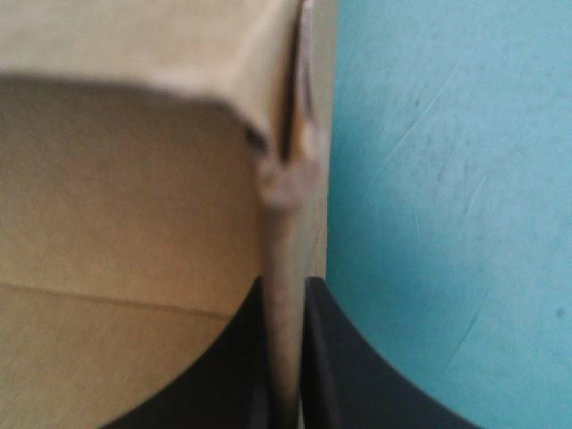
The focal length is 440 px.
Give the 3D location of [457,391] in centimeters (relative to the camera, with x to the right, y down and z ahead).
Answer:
(8.3, 9.5, 21.5)

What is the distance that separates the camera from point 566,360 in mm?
205

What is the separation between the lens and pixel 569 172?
205mm

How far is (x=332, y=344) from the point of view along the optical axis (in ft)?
0.278

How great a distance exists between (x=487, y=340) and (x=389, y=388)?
0.168 meters

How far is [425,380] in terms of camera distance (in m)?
0.219

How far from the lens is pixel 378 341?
0.735 ft

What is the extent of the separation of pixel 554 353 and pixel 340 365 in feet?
0.583

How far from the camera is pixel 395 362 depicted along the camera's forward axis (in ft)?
0.728

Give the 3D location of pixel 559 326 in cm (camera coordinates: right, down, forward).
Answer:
(12.6, 6.1, 20.6)

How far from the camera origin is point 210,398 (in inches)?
2.60

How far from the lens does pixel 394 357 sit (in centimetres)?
22.2

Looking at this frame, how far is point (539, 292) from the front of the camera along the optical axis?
20.8 centimetres

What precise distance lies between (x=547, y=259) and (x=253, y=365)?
7.18 inches

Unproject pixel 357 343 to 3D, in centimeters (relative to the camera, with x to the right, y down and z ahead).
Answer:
(1.4, 2.9, 8.6)
